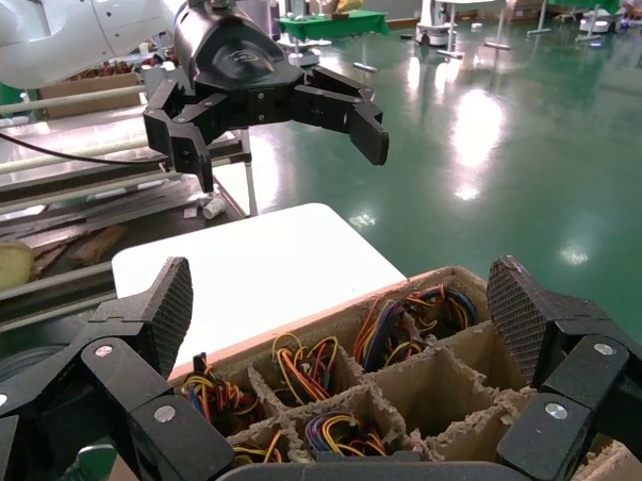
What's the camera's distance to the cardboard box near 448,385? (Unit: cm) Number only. 48.7
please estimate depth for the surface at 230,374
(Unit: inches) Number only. 18.0
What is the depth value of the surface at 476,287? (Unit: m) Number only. 0.552
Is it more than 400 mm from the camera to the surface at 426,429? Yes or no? Yes.
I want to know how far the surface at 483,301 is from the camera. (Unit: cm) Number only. 54.0
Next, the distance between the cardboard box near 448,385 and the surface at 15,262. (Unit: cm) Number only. 132.4
